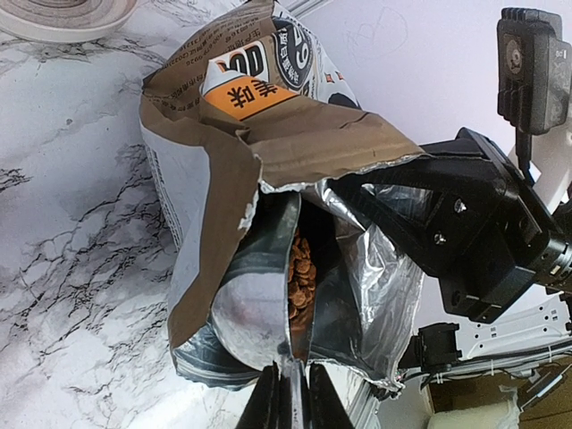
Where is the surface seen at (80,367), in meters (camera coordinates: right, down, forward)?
(-0.130, 0.091, 0.140)

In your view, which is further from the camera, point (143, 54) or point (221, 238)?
point (143, 54)

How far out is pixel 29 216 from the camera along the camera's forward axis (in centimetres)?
13.9

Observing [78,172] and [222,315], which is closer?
[222,315]

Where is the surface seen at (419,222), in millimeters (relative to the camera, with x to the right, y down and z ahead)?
(69, 1, 153)

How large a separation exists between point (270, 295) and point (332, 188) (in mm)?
71

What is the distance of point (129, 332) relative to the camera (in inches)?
6.93

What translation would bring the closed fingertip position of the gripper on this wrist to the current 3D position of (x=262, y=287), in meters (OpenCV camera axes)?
(-0.011, -0.031, 0.006)

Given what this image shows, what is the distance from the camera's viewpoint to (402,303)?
6.56 inches

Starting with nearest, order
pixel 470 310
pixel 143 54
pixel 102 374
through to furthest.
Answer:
pixel 470 310 < pixel 102 374 < pixel 143 54

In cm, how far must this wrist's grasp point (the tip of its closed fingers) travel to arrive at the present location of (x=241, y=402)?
18.2

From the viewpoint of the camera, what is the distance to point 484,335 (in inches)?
15.37

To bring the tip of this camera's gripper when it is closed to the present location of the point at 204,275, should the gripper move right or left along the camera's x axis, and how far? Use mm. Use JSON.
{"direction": "left", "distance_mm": 31}

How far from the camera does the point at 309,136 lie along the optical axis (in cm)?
11.2

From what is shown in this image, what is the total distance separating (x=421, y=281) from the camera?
0.168 metres

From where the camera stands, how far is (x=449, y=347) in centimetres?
42.7

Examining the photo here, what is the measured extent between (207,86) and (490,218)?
142 millimetres

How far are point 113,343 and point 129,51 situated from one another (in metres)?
0.258

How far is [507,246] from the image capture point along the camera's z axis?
0.111m

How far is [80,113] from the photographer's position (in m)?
0.183

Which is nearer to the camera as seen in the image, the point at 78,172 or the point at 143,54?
the point at 78,172

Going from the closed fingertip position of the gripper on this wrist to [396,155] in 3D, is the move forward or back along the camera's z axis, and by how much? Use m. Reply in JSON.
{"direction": "forward", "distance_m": 0.025}

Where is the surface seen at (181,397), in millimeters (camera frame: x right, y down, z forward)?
(-82, 133, 190)

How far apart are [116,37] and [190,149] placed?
0.223m

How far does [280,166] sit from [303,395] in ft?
0.234

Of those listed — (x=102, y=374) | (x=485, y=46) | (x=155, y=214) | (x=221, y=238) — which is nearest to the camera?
(x=221, y=238)

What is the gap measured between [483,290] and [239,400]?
0.708 ft
